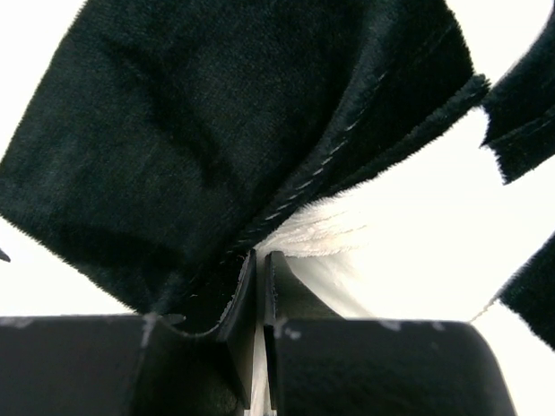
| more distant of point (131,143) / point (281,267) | point (131,143) |
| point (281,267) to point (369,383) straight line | 8.3 cm |
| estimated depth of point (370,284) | 15.7 cm |
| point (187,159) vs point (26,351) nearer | point (26,351) |
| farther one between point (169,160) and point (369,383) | point (169,160) |
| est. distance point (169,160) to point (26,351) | 11.8 cm |
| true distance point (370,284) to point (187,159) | 9.6 cm |
